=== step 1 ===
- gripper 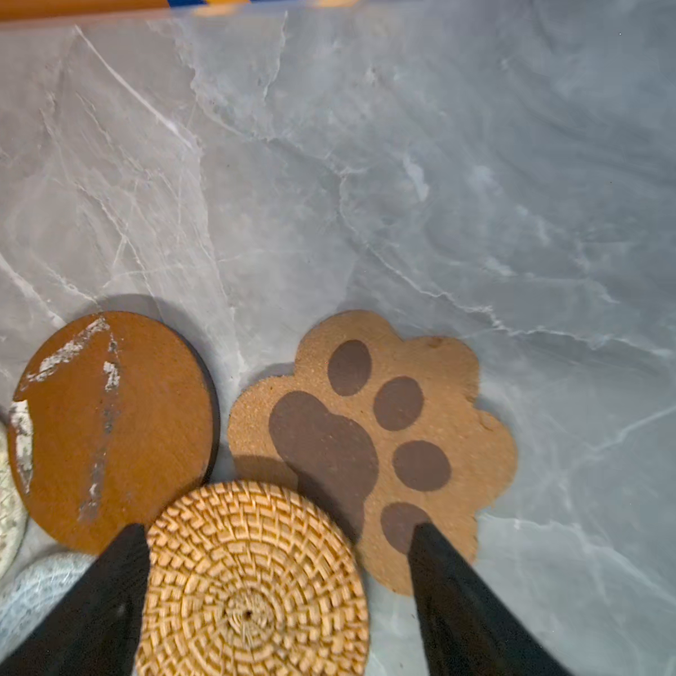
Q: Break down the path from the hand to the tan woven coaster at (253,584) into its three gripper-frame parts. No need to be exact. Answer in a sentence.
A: Measured from the fingertips in the gripper frame, the tan woven coaster at (253,584) lies 0 in to the left, 3 in down and 2 in forward.
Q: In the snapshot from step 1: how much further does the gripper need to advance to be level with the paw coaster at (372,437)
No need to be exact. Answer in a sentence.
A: Only counting the approach direction, the paw coaster at (372,437) is forward of the fingertip plane by 3 in.
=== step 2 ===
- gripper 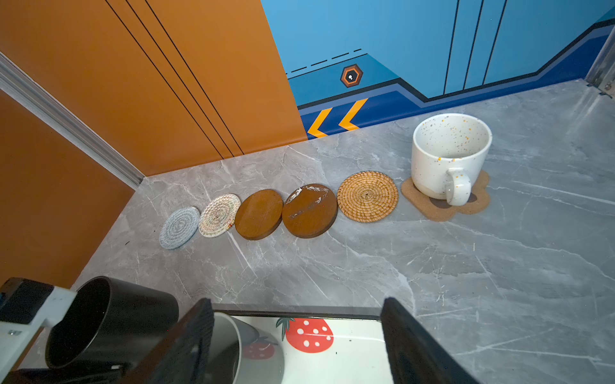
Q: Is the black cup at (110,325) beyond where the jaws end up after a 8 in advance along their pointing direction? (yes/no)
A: No.
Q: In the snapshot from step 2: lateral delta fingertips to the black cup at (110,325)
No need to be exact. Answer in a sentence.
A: The left/right displacement of the black cup at (110,325) relative to the tool tip is 8 in to the left.
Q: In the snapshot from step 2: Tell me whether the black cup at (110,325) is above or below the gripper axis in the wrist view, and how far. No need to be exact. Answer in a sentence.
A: The up/down offset of the black cup at (110,325) from the tool axis, in the tool frame, is 6 in down.
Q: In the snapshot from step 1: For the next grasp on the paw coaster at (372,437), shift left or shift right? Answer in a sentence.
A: Aligning the TCP with the paw coaster at (372,437) requires a shift to the right.
